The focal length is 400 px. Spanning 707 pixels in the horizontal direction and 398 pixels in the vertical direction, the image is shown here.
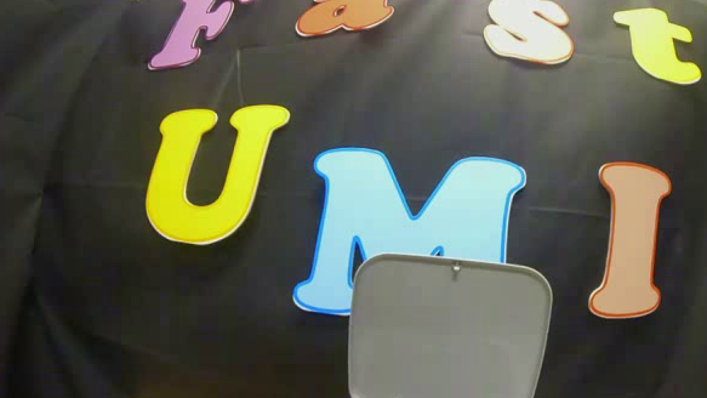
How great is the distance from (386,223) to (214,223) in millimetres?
313

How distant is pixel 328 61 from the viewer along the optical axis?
725 mm

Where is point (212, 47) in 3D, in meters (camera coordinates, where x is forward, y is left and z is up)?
(0.815, 0.355, 0.407)

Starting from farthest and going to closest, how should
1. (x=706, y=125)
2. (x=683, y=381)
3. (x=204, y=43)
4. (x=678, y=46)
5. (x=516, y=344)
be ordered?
(x=204, y=43) > (x=678, y=46) > (x=706, y=125) > (x=683, y=381) > (x=516, y=344)

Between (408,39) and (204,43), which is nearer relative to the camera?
(408,39)

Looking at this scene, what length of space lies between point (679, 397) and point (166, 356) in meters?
1.000

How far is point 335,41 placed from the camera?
74.0 cm

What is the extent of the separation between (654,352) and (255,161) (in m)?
0.810

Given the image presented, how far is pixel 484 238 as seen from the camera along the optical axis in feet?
1.769

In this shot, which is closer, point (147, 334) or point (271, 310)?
point (271, 310)

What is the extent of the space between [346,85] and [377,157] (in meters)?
0.187

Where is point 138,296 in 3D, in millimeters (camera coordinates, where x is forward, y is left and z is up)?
(695, 464, -201)

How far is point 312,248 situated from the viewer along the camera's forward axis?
0.617 m

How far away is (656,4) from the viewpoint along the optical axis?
62.1 cm

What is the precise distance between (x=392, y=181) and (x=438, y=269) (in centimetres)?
28.7

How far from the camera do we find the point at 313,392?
575 millimetres

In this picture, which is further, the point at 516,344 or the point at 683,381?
the point at 683,381

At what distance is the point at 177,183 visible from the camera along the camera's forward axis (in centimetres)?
70.6

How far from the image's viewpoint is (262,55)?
0.771m

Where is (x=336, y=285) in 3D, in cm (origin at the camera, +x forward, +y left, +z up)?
(57.7, 2.9, -14.8)

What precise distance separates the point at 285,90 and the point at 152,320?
571 millimetres

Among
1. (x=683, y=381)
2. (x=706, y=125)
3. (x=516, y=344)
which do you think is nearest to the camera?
(x=516, y=344)

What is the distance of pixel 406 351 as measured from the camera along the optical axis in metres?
0.336
